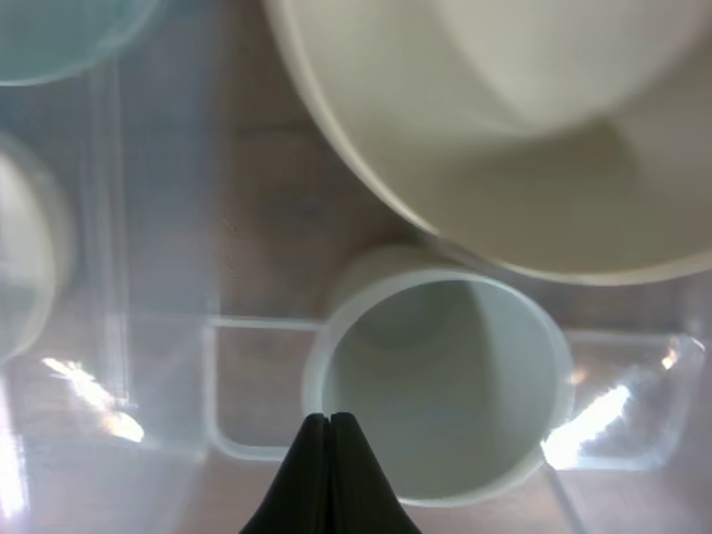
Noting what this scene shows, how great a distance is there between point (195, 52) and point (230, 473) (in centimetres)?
20.6

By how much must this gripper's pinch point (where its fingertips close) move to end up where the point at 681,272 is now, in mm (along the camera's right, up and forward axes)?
(107, 32, 59)

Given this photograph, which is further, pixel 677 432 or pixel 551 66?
pixel 677 432

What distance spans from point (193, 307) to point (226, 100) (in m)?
0.096

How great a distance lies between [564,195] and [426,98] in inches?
2.40

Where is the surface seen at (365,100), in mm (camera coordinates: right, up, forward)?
(3, 54, 157)

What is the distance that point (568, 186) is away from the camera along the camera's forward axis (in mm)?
180

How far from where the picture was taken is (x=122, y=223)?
0.698 feet

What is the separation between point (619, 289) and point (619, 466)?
10.3 cm

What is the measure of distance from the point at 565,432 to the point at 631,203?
0.459ft

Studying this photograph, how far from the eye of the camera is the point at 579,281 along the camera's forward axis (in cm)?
15.1

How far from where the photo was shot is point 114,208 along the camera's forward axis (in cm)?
21.1

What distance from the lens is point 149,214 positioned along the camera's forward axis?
0.213m

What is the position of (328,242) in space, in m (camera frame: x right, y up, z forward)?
(-0.013, 0.011, 0.222)

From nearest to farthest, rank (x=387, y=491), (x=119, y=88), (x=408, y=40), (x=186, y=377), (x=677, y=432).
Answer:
(x=387, y=491)
(x=408, y=40)
(x=119, y=88)
(x=186, y=377)
(x=677, y=432)

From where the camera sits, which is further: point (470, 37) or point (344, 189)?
point (344, 189)

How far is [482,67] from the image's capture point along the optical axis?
0.182 meters

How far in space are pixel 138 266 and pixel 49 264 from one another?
4.6 cm

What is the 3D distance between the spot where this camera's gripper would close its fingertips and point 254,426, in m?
0.164

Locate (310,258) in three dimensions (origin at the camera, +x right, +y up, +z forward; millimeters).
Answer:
(-21, 4, 223)

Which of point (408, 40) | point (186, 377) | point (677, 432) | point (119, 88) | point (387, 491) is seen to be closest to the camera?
point (387, 491)

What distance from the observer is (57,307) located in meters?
0.221

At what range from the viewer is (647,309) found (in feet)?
0.795

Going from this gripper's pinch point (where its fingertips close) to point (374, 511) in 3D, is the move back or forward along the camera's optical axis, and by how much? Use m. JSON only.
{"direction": "back", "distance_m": 0.036}

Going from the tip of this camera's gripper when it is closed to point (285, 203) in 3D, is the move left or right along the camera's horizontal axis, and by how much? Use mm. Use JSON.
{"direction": "left", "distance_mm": 27}

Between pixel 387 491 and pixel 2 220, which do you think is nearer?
pixel 387 491

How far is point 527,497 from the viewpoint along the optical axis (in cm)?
26.8
